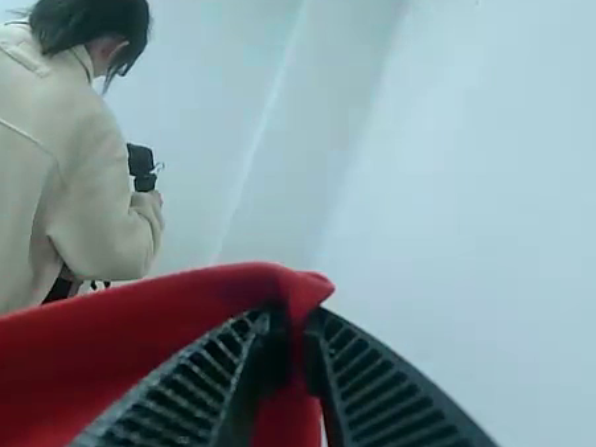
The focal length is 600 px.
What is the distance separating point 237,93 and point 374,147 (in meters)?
0.825

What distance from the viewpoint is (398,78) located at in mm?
1290

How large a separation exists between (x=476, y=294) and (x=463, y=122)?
325 mm

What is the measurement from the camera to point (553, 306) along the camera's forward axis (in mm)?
755

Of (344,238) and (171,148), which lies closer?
(344,238)

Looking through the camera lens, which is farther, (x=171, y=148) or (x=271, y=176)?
(x=171, y=148)

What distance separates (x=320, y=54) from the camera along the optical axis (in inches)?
64.80

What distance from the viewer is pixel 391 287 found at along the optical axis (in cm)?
108.1

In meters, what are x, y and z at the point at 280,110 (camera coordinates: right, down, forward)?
(-0.051, -0.336, 1.773)

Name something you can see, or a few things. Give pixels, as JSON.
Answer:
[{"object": "red shirt", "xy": [52, 386]}]

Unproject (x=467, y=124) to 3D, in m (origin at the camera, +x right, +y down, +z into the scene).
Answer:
(0.295, -0.172, 1.033)

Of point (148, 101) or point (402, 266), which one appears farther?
point (148, 101)

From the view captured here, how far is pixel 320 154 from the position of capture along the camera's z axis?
1.527 meters

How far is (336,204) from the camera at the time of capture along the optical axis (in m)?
1.370

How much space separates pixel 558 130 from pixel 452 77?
0.314m

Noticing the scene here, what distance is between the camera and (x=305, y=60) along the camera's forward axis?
1.697 m

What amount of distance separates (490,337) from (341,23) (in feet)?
3.443

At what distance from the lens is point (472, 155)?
3.256 ft
